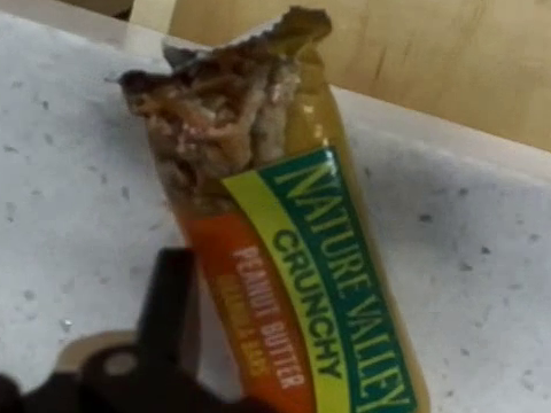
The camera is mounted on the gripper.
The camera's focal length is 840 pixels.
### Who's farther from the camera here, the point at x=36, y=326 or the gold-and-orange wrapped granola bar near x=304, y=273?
the point at x=36, y=326

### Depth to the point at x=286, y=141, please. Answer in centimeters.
17.3 centimeters

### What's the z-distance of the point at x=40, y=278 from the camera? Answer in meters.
0.213 meters

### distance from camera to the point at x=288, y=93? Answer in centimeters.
17.2 centimeters

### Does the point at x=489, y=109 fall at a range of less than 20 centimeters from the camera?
no

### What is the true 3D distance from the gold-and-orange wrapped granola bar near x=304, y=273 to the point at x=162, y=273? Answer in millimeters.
45 millimeters

